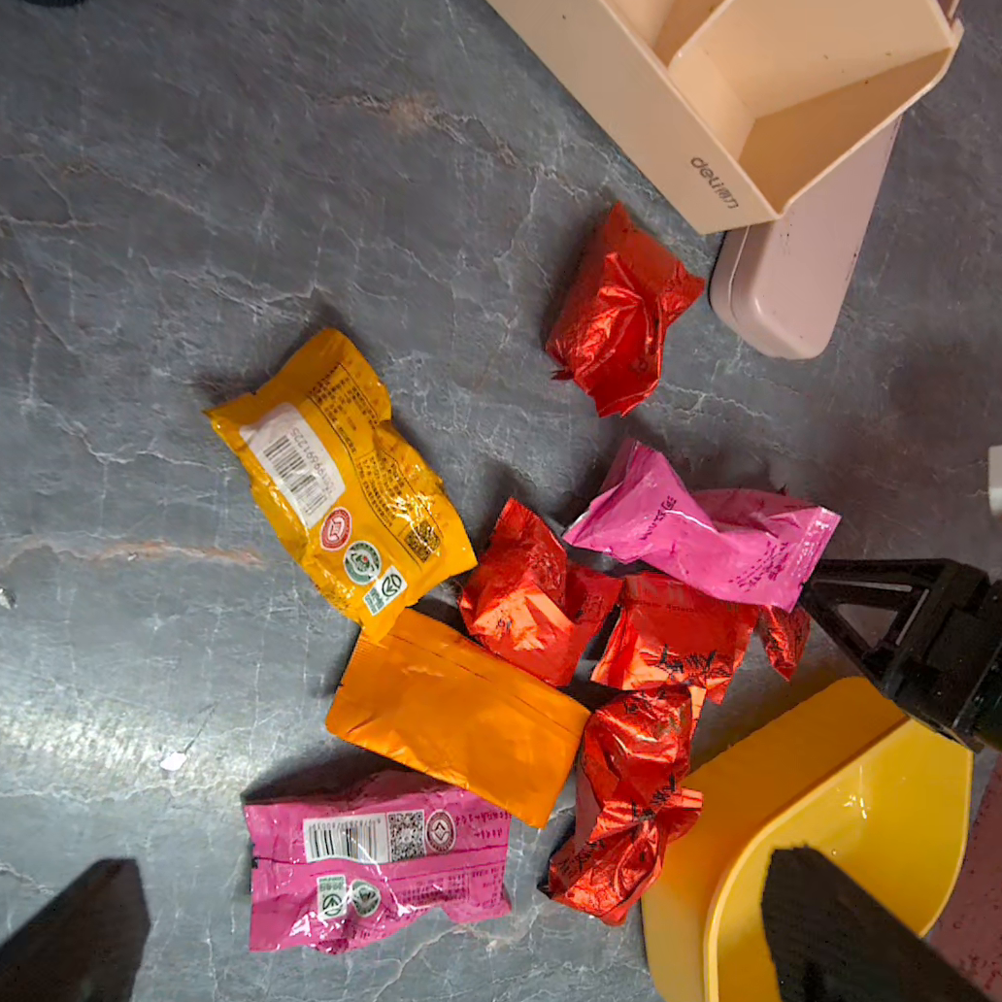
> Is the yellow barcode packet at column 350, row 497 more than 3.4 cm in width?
yes
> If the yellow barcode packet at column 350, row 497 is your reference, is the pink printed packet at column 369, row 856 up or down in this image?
down
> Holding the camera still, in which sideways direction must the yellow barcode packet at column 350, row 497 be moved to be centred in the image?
right
